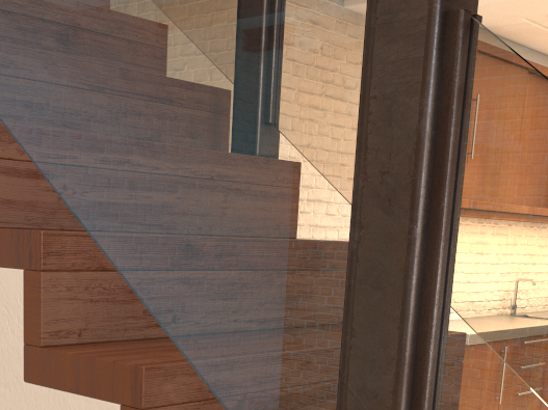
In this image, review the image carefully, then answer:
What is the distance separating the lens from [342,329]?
1.13 m

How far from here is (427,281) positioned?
1.06 meters

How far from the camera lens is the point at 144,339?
165cm

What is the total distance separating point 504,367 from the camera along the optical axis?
3.33 ft

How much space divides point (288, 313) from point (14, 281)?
1.82ft

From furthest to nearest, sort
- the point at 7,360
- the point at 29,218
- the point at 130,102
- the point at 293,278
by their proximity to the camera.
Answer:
the point at 29,218
the point at 7,360
the point at 130,102
the point at 293,278

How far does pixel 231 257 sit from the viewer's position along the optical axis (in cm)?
128

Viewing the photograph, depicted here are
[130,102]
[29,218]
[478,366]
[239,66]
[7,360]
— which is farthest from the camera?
[29,218]

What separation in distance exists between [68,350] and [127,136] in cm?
35

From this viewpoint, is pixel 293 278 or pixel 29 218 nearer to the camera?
pixel 293 278

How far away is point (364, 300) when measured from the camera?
3.58 ft

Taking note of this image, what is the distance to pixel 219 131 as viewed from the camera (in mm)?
1306

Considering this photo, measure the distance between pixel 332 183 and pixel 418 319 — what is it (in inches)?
8.4

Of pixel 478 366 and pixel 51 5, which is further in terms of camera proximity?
pixel 51 5

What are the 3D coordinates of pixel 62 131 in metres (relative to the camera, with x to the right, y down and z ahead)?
(-0.34, -0.12, 1.52)

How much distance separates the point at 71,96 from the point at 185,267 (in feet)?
1.21

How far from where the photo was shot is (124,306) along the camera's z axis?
1.62 metres

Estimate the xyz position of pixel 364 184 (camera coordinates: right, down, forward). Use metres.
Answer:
(0.10, -0.02, 1.10)

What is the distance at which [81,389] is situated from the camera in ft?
4.60

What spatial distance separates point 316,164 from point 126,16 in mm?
426

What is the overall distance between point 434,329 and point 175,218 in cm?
46

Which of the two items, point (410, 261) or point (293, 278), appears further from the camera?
point (293, 278)

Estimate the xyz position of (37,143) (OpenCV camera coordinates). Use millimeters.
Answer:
(-395, -102, 1567)
